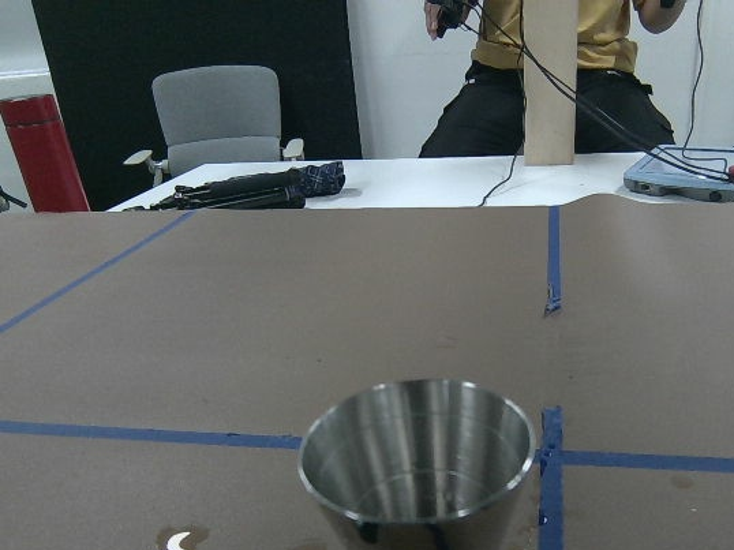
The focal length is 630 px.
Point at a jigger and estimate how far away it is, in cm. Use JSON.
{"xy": [414, 467], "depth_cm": 15.2}
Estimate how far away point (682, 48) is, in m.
2.23
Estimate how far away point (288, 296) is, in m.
0.49
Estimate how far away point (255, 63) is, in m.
2.28
